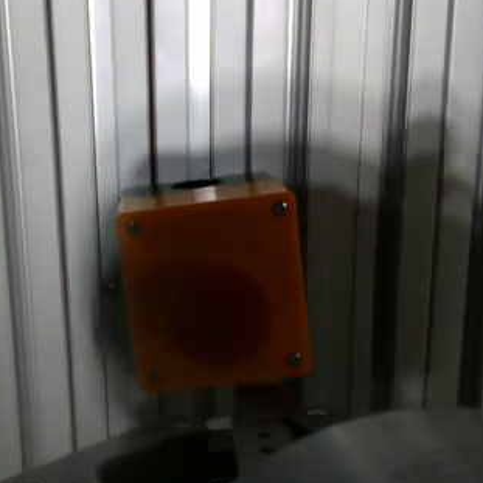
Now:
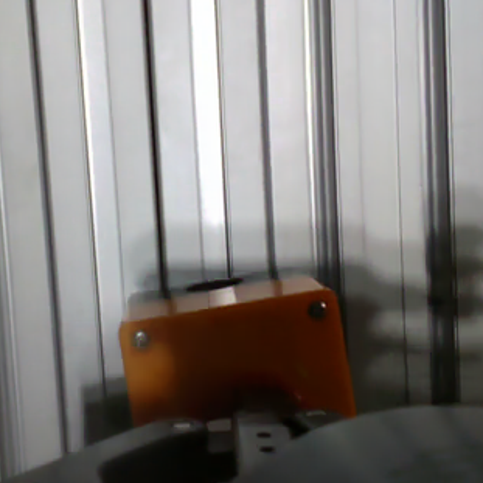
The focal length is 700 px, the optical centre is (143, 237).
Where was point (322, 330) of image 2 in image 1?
[280, 224]
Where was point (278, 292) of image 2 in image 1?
[251, 193]
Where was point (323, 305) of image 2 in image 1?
[285, 204]
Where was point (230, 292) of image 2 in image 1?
[211, 191]
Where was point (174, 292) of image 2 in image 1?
[162, 188]
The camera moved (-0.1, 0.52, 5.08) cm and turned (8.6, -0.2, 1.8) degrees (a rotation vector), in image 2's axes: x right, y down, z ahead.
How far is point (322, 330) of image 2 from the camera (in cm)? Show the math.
Same point in image 1: (280, 224)
Lens distortion: small
Corrected for the turn = (280, 224) rotated by (-8.6, 0.2, -1.8) degrees = (285, 325)
Disparity in x = 285 − 322 = -37 px
Pixels from centre = 285 − 143 = 142 px
Depth = (focal length × move right − pixels from centre × move ahead) ÷ disparity = (700 × (-0.1) − 142 × 5.08) ÷ (-37) = (-70 − 721.36) ÷ (-37) = -791.36 ÷ (-37) = 21.4 cm
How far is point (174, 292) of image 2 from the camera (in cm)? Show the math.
Same point in image 1: (162, 188)
Lens distortion: small
Corrected for the turn = (162, 188) rotated by (-8.6, 0.2, -1.8) degrees = (165, 293)
Disparity in x = 165 − 174 = -9 px, too small to triangulate
Depth by eye ≈ 26.9 cm
